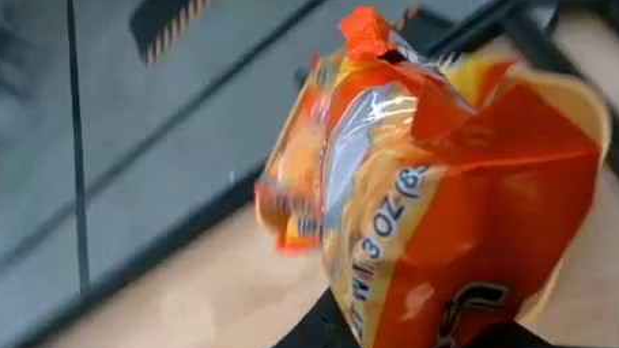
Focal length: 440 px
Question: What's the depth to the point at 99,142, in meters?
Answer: around 2.25 metres

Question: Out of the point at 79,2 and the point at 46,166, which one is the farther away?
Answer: the point at 79,2

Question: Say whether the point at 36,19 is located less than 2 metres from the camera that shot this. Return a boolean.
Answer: false

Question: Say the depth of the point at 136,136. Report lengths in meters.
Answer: around 2.08 metres

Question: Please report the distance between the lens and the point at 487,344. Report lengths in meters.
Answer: around 0.06 metres

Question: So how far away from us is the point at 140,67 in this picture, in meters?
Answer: around 2.25 metres

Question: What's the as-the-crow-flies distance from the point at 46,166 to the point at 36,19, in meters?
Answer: around 1.26 metres

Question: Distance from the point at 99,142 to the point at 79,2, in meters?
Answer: around 1.18 metres

